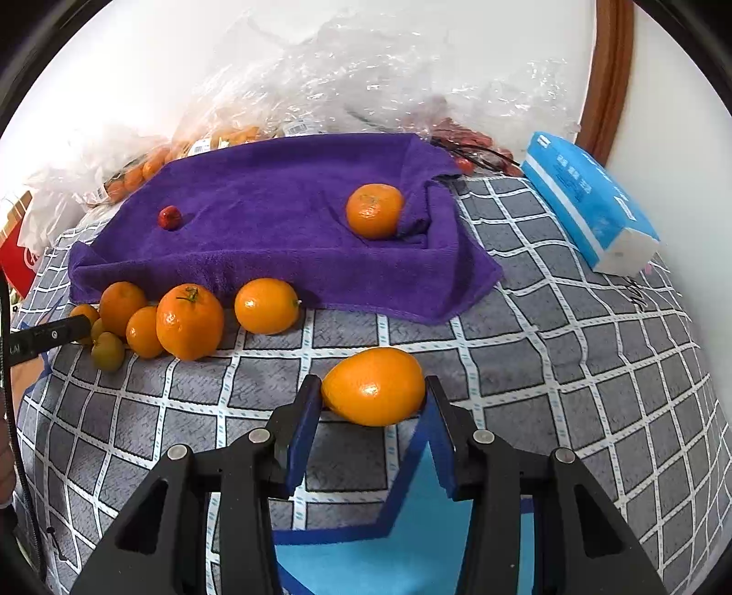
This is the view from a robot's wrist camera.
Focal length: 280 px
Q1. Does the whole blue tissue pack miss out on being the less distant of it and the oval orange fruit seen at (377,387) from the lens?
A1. Yes

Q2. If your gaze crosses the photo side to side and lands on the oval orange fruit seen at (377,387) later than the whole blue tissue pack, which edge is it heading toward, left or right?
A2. Left

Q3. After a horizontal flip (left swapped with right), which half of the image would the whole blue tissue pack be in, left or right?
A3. Left

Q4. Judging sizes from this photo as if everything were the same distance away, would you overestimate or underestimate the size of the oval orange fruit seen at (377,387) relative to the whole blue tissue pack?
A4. Overestimate

